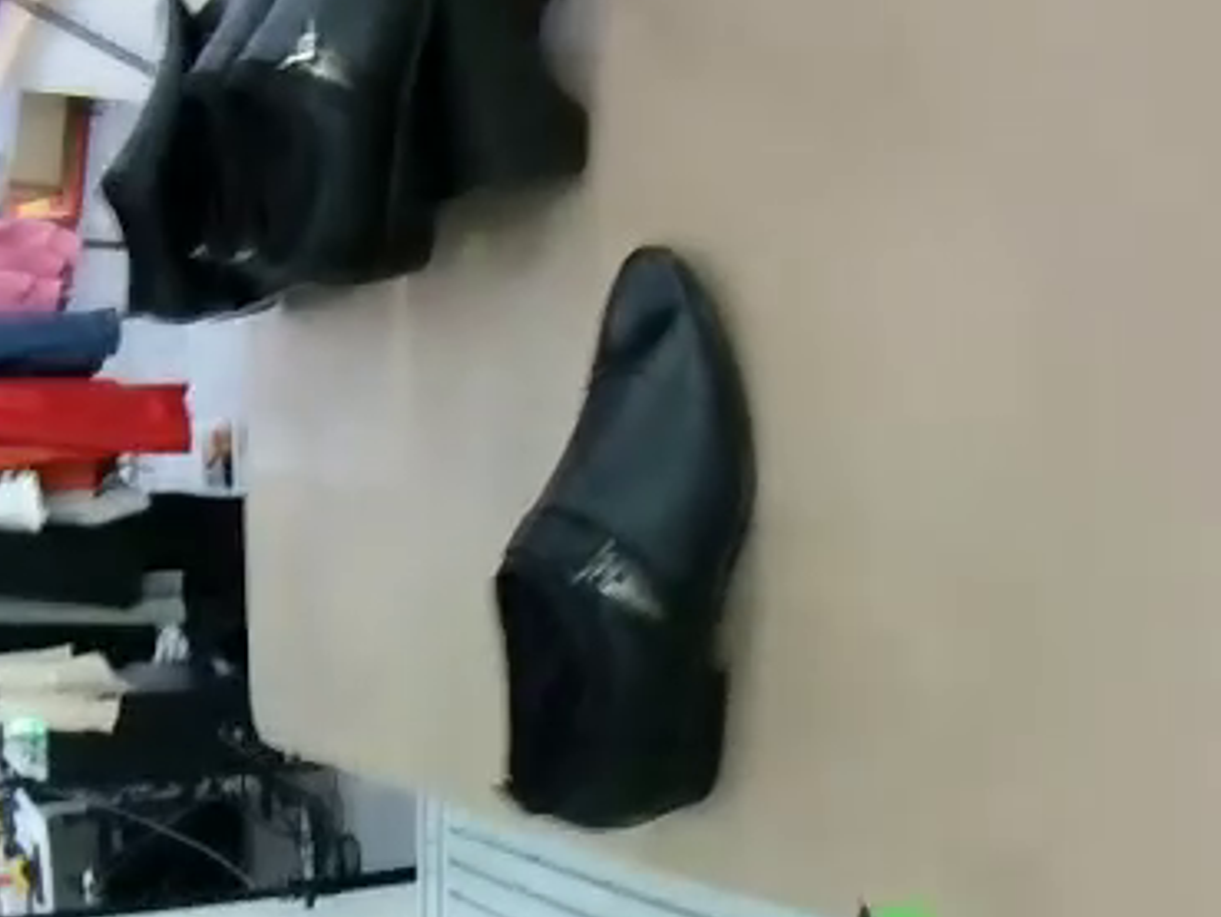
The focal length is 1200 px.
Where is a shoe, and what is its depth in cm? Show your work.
Location: (620, 561)
Edge pixels: (589, 826), (662, 248)
Apparent span = sqrt((662 - 589)**2 + (826 - 248)**2) = 583 px
Real span ~ 27.6 cm
Depth = focal length * real span / apparent span = 1200 * 27.6 / 583 = 56.8 cm
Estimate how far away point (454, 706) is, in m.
0.79
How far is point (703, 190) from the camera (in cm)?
56.8
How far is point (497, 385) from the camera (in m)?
0.73
